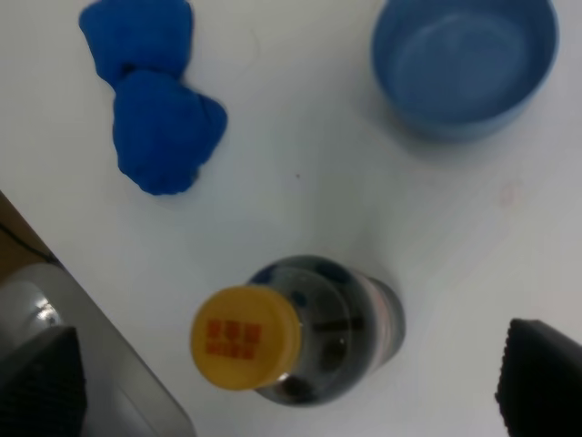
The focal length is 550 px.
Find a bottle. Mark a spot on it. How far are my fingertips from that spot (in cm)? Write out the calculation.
Where the fingertips would meet: at (304, 357), depth ≈ 12.0 cm
Bottle: at (300, 341), depth ≈ 17.4 cm
Forward = object depth - fingertip depth = 17.4 - 12.0 = 5.4 cm
Right of the fingertips ≈ 0.0 cm
Down from the fingertips ≈ 0.9 cm
Straight-line distance = sqrt(forward^2 + right^2 + down^2) = sqrt(5.4^2 + 0.0^2 + 0.9^2) = 5.5 cm
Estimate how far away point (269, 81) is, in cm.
44.2
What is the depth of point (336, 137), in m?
0.422
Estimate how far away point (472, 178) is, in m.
0.393
